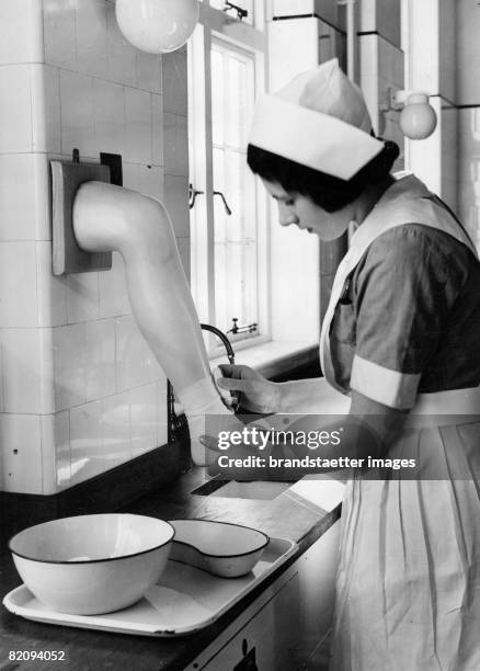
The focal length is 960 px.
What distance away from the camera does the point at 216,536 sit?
1.37 m

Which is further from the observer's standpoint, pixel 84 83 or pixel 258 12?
pixel 258 12

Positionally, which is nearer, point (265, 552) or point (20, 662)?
point (20, 662)

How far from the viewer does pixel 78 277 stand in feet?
5.08

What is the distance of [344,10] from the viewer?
2914 millimetres

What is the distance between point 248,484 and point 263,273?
87cm

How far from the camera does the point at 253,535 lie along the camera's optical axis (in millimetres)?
1361

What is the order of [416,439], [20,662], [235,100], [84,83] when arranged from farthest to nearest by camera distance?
[235,100] > [84,83] > [416,439] > [20,662]

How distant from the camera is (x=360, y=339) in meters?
1.19

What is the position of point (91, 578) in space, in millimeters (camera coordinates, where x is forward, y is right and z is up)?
(1086, -169, -276)

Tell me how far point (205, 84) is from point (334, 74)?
95 centimetres

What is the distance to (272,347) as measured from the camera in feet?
8.71

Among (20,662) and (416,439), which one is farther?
(416,439)

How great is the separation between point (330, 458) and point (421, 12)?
2956mm

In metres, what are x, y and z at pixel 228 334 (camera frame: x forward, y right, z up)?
(2.51, -0.03, 0.00)

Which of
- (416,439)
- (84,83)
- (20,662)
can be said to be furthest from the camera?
(84,83)

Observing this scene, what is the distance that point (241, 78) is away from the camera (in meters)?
2.50

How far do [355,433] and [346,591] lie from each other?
1.01 ft

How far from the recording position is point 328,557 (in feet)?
5.88

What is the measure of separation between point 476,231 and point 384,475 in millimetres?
3184

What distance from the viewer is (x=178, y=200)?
76.3 inches

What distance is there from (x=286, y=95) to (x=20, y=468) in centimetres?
71

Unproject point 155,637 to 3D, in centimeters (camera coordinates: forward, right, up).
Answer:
(111, -10, -35)
